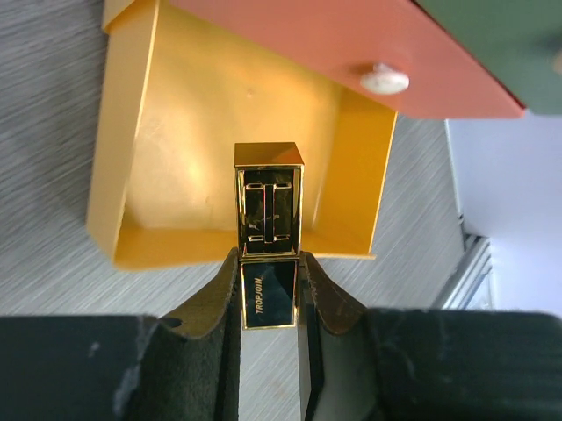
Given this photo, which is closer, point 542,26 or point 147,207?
point 542,26

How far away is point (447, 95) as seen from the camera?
0.564ft

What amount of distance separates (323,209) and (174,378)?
0.254 m

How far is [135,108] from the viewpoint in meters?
0.143

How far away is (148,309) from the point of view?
0.717ft

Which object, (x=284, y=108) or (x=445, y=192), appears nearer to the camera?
(x=284, y=108)

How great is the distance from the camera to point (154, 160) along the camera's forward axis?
205mm

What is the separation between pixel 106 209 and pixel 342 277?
0.244 meters

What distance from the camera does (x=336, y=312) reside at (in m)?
0.081

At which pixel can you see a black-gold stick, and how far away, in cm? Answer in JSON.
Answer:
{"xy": [269, 237], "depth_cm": 12.6}

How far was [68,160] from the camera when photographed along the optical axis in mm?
176

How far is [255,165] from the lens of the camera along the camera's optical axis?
0.371 feet

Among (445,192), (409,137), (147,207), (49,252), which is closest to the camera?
(49,252)

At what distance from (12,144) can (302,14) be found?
0.477ft

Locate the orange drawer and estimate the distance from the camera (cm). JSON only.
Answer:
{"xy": [334, 44], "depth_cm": 13.7}

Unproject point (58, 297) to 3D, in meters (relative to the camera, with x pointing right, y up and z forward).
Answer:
(-0.120, -0.046, 0.184)

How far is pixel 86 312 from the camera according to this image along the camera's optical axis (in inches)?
7.67

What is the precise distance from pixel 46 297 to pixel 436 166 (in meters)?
0.430

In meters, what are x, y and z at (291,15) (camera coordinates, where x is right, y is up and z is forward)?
(0.004, 0.069, 0.119)

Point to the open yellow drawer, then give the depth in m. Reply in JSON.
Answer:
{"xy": [123, 158], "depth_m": 0.149}
